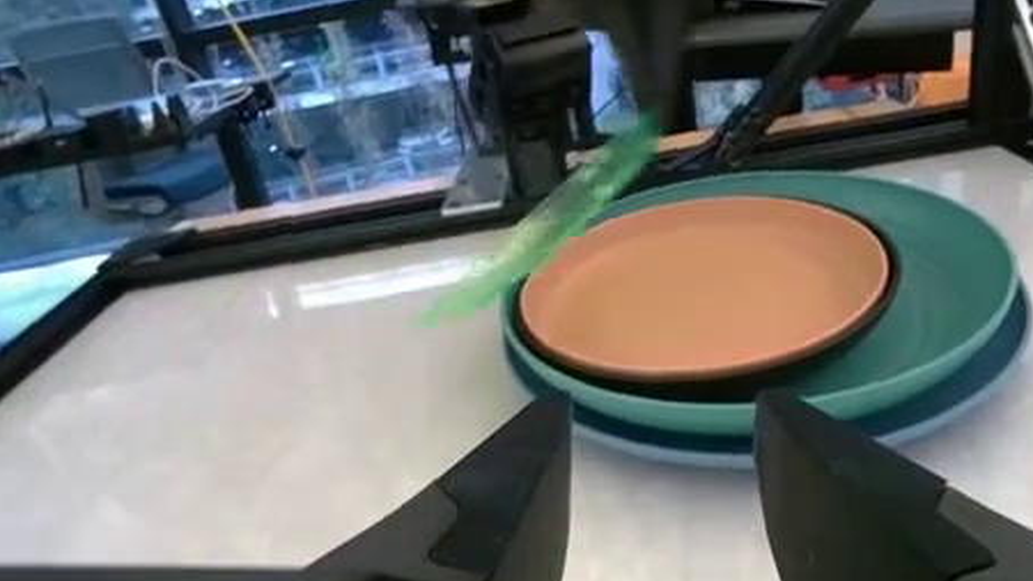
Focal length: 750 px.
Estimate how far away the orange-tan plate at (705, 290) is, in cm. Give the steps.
Real size ≈ 17.7 cm
Edge pixels: (523, 309), (890, 268)
Size in pixels = √((890 − 523)² + (309 − 268)²) = 369 px
Distance from the camera = focal length × real size / size in pixels = 750 × 17.7 / 369 = 36.0 cm
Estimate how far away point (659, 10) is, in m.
0.336
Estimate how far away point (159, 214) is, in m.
2.669
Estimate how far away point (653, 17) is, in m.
0.337
